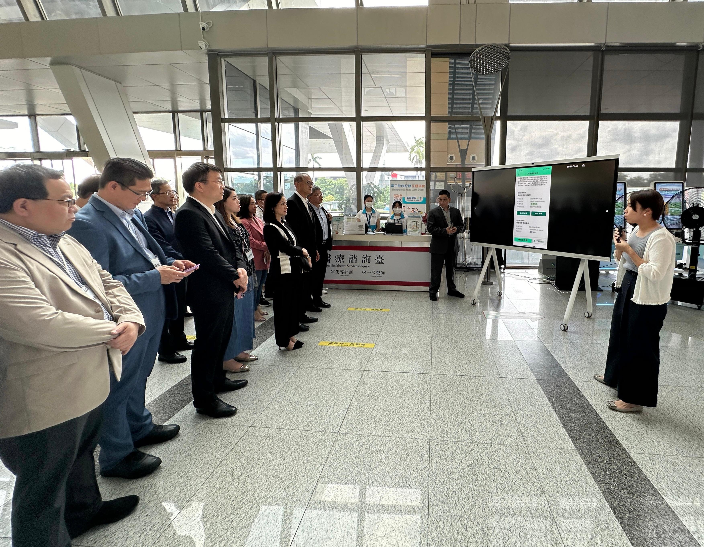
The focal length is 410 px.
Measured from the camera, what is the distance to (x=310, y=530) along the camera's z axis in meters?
1.73

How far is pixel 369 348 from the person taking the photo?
3.96 m

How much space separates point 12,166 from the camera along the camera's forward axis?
51.8 inches

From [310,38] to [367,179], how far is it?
2675mm

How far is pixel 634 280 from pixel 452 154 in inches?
218

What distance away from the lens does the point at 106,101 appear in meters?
8.26

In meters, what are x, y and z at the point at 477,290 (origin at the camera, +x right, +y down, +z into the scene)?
(1.75, 0.24, 5.66)

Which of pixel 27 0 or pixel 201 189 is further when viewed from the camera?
pixel 27 0

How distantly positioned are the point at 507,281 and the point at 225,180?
569 centimetres

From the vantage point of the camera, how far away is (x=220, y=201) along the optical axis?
10.6 ft

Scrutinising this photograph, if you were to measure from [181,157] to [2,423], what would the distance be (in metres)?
11.2

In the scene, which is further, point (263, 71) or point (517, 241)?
point (263, 71)

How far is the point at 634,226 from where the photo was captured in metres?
6.69

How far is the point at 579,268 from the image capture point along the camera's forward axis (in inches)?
177

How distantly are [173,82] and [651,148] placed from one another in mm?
9624

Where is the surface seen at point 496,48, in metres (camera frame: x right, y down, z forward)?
(1.83, -2.86, 5.16)

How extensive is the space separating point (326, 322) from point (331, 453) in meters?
2.68

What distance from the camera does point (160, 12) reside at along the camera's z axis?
24.2ft

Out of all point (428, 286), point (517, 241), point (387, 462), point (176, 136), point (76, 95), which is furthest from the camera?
point (176, 136)

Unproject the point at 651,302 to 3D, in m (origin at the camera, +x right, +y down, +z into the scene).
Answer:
(1.85, 0.18, 2.51)

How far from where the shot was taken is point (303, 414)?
271cm

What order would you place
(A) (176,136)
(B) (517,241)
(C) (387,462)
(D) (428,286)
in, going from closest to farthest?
(C) (387,462), (B) (517,241), (D) (428,286), (A) (176,136)
